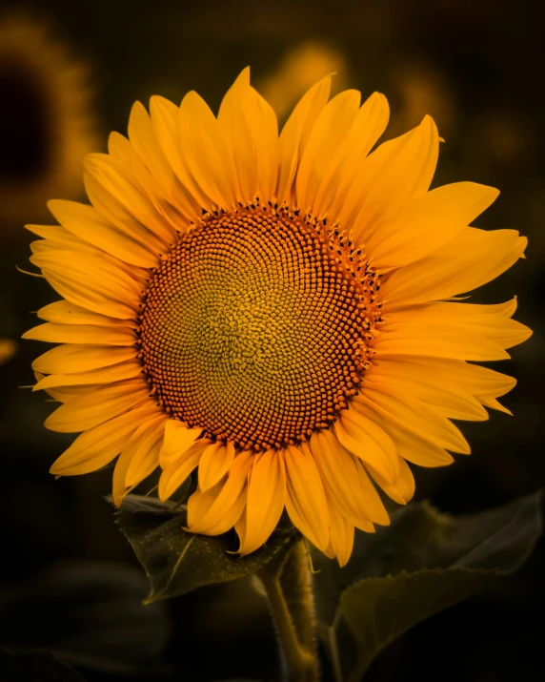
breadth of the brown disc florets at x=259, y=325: 93mm
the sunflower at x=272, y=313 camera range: 487mm
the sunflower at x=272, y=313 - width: 182mm
